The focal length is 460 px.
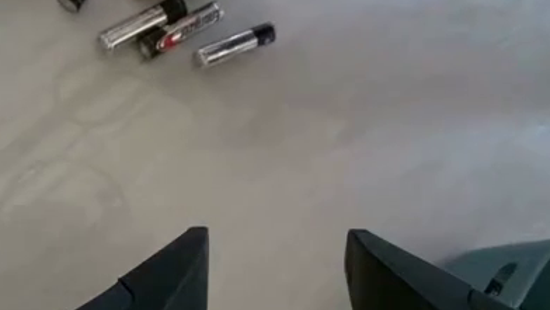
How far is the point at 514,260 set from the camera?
0.227 metres

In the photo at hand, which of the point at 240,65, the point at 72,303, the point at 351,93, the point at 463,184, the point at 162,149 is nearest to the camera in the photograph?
the point at 72,303

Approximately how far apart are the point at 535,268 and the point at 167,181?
0.547ft

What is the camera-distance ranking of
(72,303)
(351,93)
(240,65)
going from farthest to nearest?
(351,93) > (240,65) > (72,303)

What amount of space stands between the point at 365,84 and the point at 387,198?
63mm

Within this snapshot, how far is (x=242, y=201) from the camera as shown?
21.1 centimetres

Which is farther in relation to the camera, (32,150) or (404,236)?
(404,236)

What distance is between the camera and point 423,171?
0.268 m

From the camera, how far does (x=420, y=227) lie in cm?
26.0

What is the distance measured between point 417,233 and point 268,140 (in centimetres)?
10.2

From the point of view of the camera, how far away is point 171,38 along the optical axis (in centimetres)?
20.0

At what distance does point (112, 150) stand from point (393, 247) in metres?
0.131

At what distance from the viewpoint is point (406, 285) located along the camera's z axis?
75 millimetres

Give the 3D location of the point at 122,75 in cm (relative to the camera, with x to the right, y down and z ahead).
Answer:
(-6.7, -3.5, 19.4)

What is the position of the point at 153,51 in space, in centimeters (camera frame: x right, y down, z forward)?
(-5.3, -4.5, 19.6)

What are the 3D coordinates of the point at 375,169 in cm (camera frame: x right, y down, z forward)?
(5.3, 0.8, 25.2)

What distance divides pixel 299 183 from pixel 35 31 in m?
0.137

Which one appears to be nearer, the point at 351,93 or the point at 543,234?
the point at 351,93

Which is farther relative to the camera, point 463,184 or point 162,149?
point 463,184

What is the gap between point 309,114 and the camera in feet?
0.778

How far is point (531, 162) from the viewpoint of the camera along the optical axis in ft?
1.027

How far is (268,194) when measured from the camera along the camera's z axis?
0.219 m

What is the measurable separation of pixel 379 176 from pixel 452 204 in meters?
0.054
